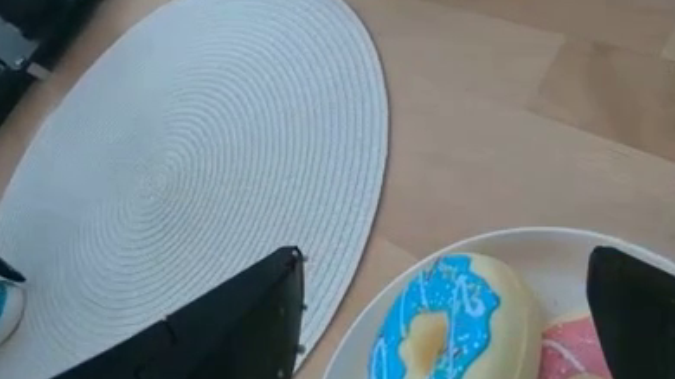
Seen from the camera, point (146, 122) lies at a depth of 0.46 m.
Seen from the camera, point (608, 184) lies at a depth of 0.24 m.
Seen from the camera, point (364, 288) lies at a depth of 0.29 m.
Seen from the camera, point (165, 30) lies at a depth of 0.49 m.
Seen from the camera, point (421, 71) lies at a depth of 0.33 m.
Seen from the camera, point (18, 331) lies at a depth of 0.44 m.
